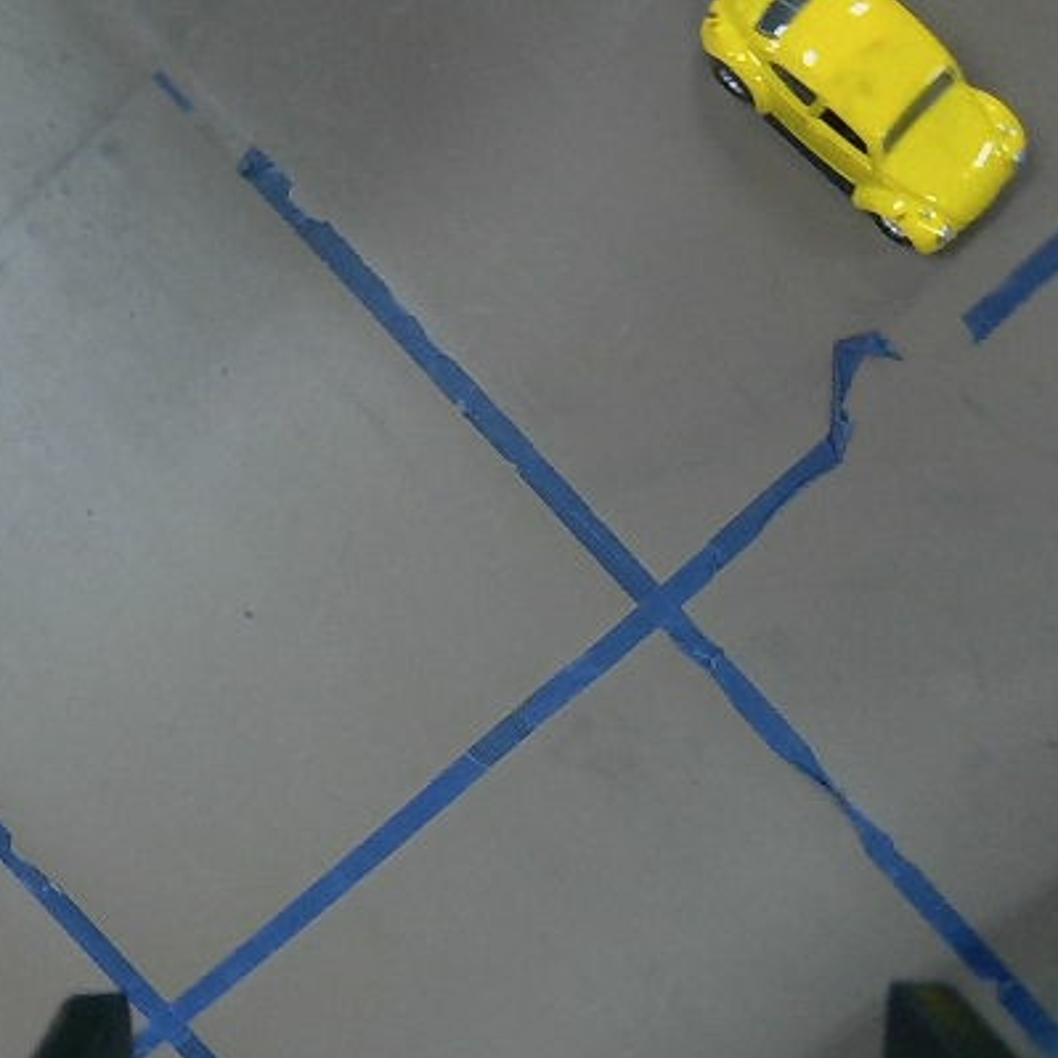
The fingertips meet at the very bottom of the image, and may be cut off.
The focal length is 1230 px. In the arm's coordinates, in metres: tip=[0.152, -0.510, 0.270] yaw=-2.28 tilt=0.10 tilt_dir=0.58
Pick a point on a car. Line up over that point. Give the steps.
Car: at (810, 41)
Where the gripper would land: (522, 685)
Gap right in the image ≈ 0.089 m
Gap up in the image ≈ 0.202 m
Image right, in the arm's axes = (cos(yaw), sin(yaw)) = (cos(-2.28), sin(-2.28)) = (-0.651, -0.759)
Image up, in the arm's axes = (-sin(yaw), cos(yaw)) = (0.759, -0.651)
Move = gap right × image right + gap up × image up = 0.089 × (-0.651, -0.759) + 0.202 × (0.759, -0.651) = (0.095, -0.199) m
New position = tip + move = (0.152, -0.510) + (0.095, -0.199) = (0.247, -0.709) m
Distance to move = √(0.095² + (-0.199)²) = 0.221 m
Lined up already (within 0.02 m)? 0.221 ≥ 0.02, so no
